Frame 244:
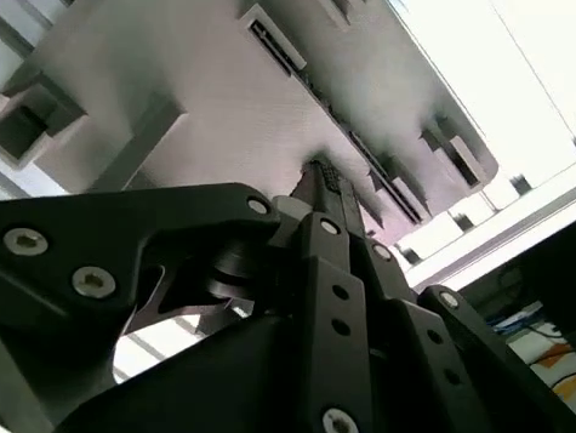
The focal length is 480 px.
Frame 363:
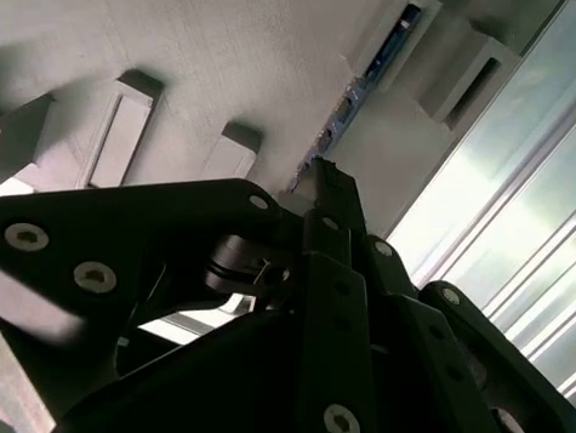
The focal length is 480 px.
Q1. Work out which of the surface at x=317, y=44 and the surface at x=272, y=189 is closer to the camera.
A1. the surface at x=317, y=44

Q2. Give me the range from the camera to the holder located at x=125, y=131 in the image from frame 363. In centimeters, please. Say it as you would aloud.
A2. twenty centimetres

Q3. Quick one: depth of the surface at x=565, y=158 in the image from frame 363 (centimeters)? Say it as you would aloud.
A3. twenty-two centimetres

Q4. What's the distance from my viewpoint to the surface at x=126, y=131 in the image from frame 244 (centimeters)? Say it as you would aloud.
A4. twenty-seven centimetres

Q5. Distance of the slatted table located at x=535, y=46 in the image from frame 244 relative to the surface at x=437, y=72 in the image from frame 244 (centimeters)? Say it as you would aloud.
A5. five centimetres

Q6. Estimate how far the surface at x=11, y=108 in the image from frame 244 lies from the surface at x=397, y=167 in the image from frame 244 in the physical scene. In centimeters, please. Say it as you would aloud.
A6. twenty centimetres

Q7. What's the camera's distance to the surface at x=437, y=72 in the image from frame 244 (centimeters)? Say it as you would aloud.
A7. twenty-five centimetres

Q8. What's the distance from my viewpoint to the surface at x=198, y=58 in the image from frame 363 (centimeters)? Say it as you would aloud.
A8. twenty centimetres

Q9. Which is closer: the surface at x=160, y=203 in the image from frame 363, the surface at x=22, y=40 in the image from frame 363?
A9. the surface at x=160, y=203 in the image from frame 363

